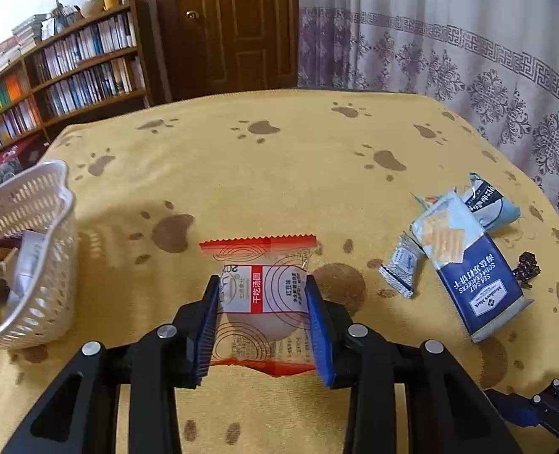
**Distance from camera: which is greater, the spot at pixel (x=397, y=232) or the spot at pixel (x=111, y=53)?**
My answer is the spot at pixel (x=111, y=53).

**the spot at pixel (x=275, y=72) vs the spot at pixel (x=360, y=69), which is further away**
The spot at pixel (x=275, y=72) is farther.

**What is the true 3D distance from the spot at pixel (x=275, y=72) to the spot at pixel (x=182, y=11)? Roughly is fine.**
701 millimetres or so.

